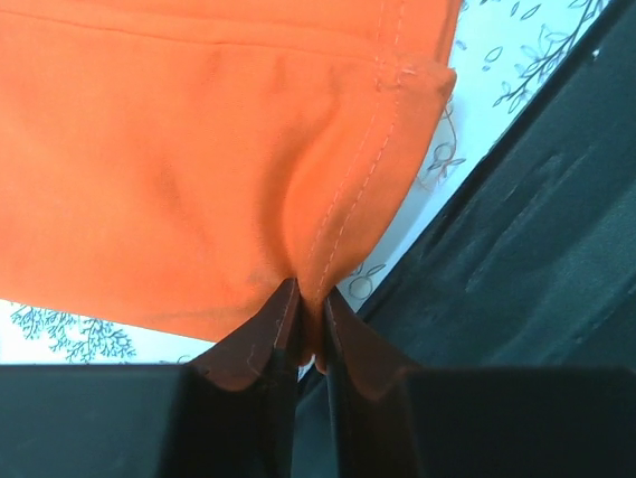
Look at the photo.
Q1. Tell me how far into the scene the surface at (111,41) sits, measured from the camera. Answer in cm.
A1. Its depth is about 13.4 centimeters.

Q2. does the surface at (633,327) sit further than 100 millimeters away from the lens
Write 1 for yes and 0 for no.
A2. 1

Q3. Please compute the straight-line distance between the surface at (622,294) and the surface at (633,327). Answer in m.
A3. Close to 0.013 meters.

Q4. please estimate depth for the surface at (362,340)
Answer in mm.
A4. I'd estimate 93 millimeters.

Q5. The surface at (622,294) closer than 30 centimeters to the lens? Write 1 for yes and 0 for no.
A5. 1

